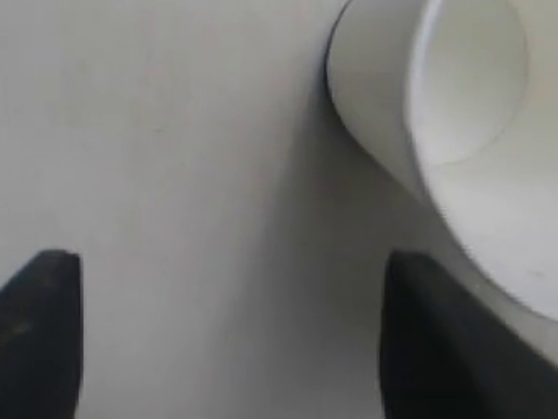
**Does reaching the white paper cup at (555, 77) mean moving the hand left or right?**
Right for the white paper cup at (555, 77).

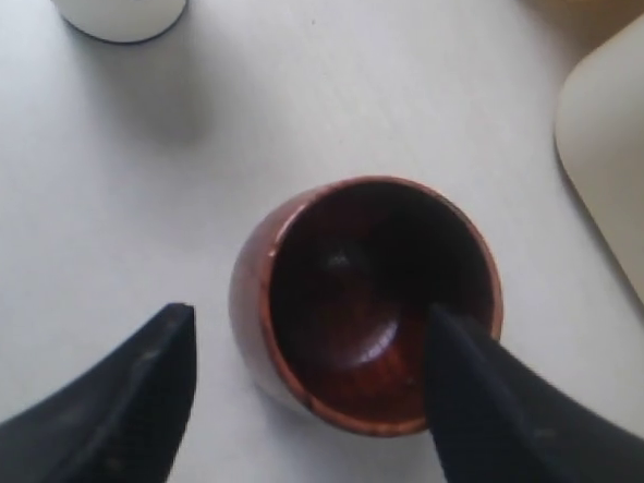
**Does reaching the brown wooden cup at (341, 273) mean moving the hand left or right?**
Right for the brown wooden cup at (341, 273).

